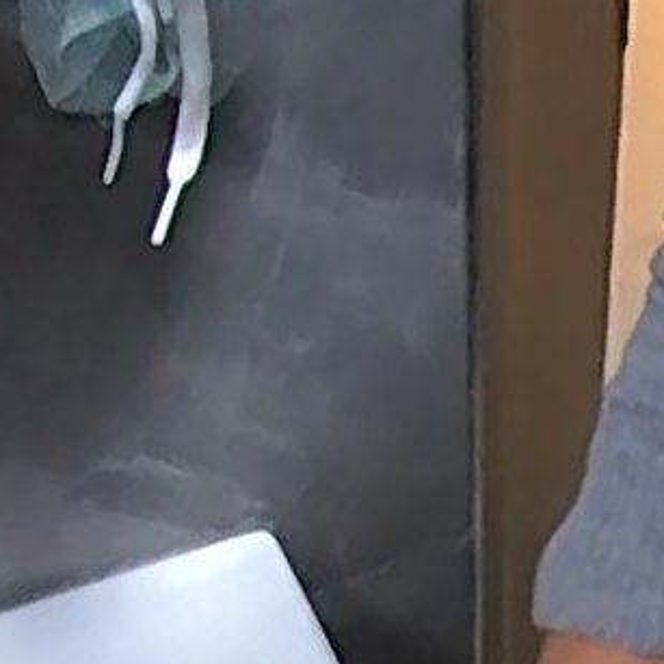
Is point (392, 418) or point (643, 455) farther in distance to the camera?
point (392, 418)

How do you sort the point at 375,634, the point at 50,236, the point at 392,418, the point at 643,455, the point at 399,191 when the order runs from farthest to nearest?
the point at 375,634
the point at 392,418
the point at 399,191
the point at 50,236
the point at 643,455

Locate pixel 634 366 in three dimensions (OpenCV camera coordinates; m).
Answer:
(0.092, 0.010, 0.452)

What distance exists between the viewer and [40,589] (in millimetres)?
650

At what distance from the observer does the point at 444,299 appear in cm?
64.5

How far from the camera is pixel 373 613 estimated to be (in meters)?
0.755

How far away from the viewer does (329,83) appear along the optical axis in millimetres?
557

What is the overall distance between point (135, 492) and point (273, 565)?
0.074 metres

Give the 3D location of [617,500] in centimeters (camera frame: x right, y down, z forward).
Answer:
(8.3, 4.9, 43.6)

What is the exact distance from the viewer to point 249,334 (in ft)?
2.004

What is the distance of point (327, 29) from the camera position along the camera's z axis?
0.541 meters

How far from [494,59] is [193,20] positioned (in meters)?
0.226

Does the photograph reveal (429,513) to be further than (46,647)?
Yes

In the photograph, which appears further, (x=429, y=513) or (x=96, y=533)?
(x=429, y=513)

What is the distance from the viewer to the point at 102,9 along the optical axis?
36.6 cm

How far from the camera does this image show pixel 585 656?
0.425 metres

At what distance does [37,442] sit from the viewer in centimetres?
60.2

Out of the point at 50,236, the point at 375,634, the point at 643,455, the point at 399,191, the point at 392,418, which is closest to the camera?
the point at 643,455

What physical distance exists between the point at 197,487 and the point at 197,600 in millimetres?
50

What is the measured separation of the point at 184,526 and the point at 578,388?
19.5 cm

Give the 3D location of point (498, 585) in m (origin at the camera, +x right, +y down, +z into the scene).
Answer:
(0.086, 0.131, 0.771)

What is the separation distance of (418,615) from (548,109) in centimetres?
29.4

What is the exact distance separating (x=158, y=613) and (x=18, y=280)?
0.185 meters
